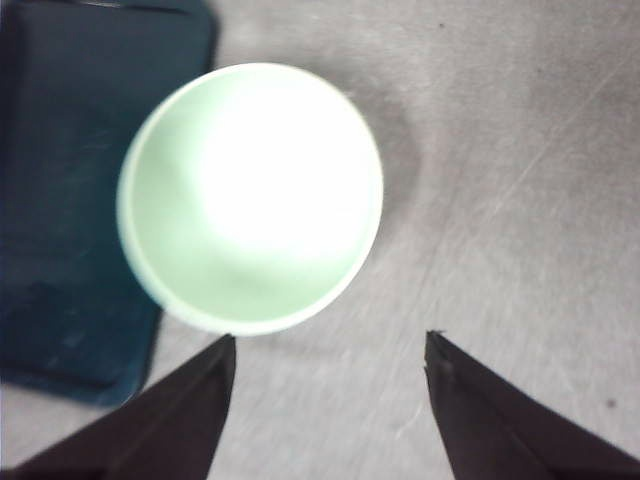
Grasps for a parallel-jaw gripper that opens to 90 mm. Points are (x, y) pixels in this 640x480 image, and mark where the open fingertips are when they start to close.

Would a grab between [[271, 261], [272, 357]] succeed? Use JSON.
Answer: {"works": true}

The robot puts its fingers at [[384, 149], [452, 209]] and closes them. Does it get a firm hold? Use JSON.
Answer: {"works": false, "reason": "finger_hits_object"}

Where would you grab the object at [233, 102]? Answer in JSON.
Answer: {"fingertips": [[195, 329], [229, 267]]}

